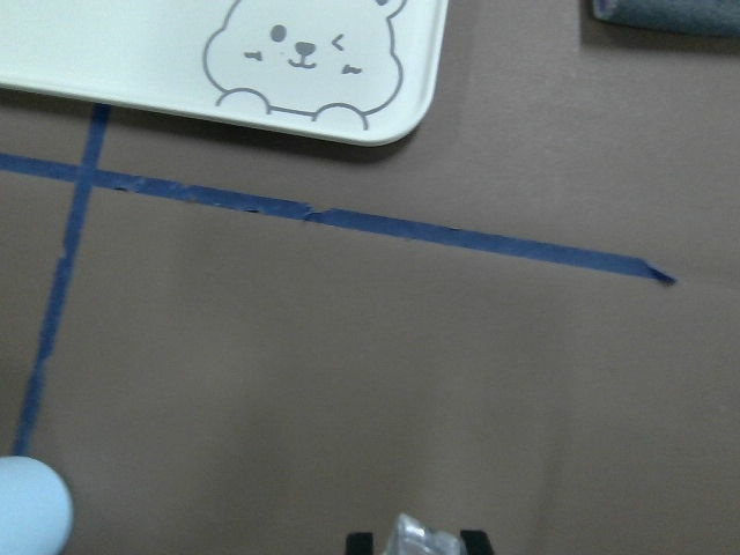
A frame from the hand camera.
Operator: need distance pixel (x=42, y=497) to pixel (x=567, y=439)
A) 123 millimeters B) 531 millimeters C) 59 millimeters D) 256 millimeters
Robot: D
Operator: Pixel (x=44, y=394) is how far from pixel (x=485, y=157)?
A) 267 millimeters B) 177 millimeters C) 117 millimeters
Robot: A
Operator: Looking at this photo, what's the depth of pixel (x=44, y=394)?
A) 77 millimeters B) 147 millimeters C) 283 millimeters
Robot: C
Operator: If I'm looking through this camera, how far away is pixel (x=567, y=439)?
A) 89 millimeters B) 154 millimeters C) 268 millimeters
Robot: C
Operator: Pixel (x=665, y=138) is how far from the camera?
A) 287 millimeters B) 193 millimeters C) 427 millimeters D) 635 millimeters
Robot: A
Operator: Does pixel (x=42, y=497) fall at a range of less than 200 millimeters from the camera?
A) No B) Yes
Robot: A
